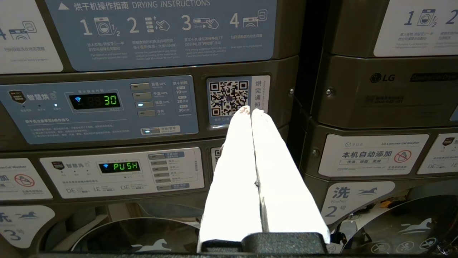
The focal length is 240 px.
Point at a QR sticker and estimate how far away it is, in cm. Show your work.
Location: (228, 91)
Opposite edges: (210, 99), (248, 98)
Span in the image = sqrt((248 - 210)^2 + (99 - 98)^2) = 38 px
Real span ≈ 6.2 cm
Distance = focal length * real span / span in the image = 240 * 6.2 / 38 = 39.2 cm
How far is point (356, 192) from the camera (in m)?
0.528
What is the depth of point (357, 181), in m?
0.509
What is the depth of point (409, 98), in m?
0.397
